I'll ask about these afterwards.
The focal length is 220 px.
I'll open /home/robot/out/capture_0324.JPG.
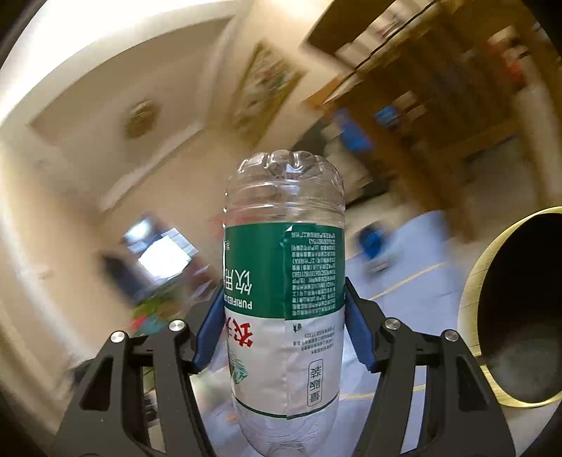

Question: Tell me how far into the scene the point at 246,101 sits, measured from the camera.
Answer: 2.86 m.

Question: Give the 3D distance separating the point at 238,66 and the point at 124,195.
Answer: 2.79 m.

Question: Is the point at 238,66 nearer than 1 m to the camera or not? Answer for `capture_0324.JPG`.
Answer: No.

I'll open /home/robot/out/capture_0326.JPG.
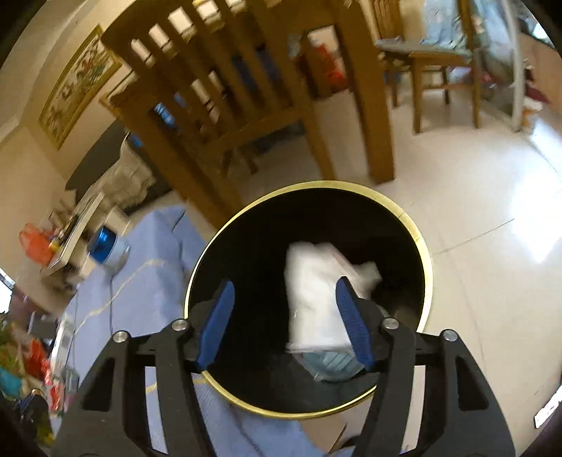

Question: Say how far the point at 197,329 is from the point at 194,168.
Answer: 0.78 m.

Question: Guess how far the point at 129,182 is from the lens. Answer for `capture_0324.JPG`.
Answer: 2.93 m.

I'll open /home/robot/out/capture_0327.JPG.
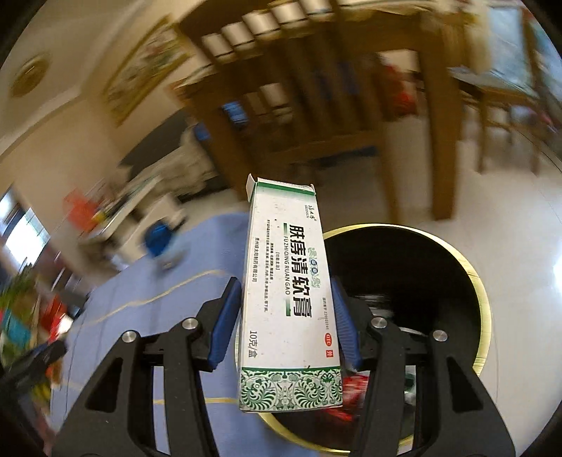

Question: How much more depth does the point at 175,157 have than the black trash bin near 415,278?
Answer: 1.33 m.

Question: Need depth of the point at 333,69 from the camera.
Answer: 0.41 m.

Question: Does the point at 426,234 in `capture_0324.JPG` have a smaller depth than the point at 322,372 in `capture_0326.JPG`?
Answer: No.

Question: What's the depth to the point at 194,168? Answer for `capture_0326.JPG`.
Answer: 0.75 m.

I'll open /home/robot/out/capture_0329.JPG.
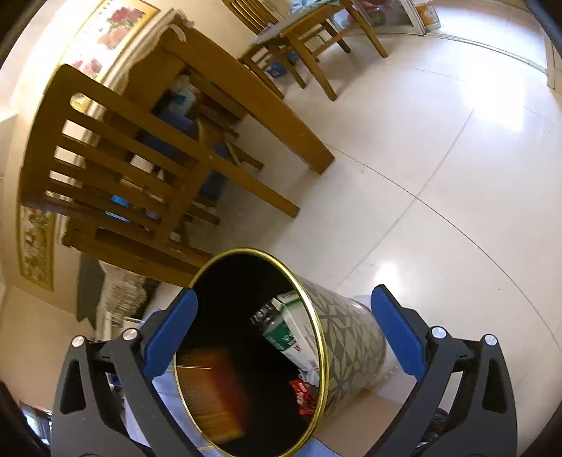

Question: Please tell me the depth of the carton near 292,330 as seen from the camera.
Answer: 0.27 m.

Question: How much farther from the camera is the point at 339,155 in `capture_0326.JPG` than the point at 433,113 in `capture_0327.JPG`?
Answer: 0.57 m.

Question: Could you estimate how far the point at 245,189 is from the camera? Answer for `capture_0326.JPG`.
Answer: 1.11 m.

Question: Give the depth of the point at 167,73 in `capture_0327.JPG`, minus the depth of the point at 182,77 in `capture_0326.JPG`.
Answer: 1.36 m.

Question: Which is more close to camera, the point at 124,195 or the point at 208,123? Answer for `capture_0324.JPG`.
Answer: The point at 124,195.

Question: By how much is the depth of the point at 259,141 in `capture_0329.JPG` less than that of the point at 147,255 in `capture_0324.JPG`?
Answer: 1.84 m.

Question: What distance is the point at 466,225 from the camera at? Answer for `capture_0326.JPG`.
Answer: 0.53 m.

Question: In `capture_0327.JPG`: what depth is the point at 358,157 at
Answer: 1.24 m.

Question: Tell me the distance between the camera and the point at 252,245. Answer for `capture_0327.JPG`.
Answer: 0.12 m.

